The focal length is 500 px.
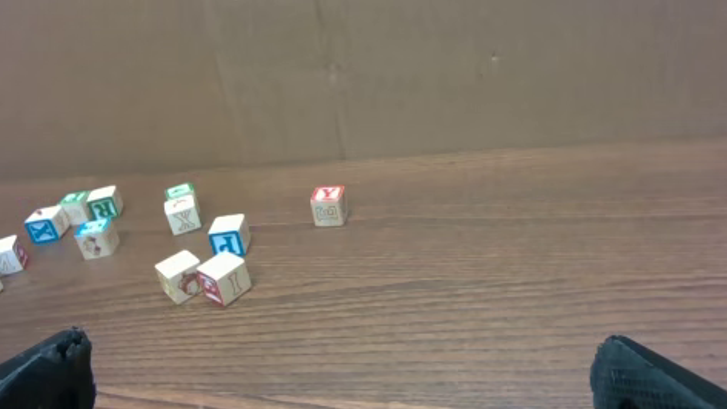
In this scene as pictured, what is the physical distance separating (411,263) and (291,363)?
13.6cm

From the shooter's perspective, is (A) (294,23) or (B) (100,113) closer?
(A) (294,23)

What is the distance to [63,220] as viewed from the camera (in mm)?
577

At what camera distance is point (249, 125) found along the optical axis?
66.5cm

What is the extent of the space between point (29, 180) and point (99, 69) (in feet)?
0.791

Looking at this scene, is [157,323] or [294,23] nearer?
[157,323]

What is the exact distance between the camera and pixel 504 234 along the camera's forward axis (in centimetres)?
45.4

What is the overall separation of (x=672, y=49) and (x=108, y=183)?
738 mm

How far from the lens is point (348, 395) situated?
32.3 cm

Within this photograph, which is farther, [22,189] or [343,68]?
[22,189]

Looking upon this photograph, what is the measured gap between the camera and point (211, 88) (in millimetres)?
648

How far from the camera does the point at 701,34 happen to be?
20.39 inches

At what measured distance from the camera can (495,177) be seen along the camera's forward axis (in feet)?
1.816

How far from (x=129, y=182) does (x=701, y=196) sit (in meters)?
0.688

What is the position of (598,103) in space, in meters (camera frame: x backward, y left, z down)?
(-0.571, -0.271, -0.116)

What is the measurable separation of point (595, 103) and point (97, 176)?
719 mm

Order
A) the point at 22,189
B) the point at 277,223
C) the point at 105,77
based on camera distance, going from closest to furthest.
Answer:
the point at 277,223 < the point at 105,77 < the point at 22,189

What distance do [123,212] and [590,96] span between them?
57.7cm

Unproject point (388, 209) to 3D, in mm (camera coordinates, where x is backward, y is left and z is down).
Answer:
(-525, -25, 5)

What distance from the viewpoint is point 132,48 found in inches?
25.39

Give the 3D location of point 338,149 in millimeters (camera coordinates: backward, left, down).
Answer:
(-658, 33, -73)

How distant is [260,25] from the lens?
0.593 meters

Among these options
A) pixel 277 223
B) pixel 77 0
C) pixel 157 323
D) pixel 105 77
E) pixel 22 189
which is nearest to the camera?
pixel 157 323
